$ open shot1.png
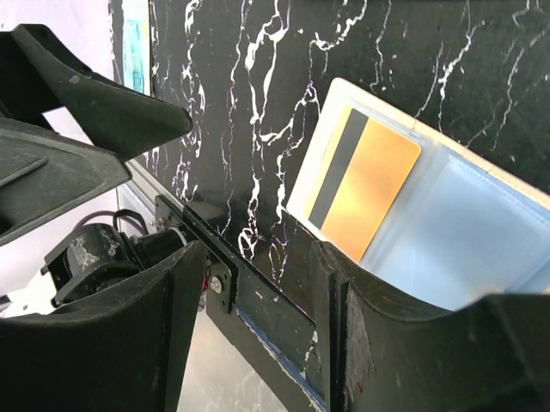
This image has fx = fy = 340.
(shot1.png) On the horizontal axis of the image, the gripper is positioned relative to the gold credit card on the left.
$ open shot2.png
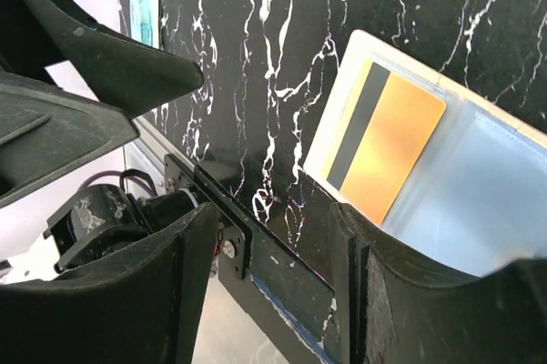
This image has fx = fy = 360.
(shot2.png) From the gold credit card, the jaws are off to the left as seen in the photo.
